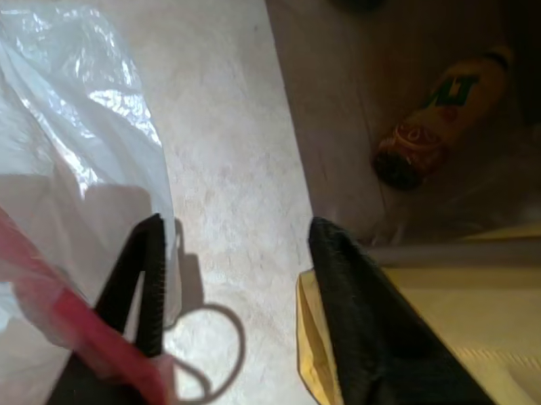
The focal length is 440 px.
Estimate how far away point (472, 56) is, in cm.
46.4
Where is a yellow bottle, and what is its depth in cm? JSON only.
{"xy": [438, 116], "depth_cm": 43.4}
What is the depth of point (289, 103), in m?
0.45
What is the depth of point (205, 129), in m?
0.43
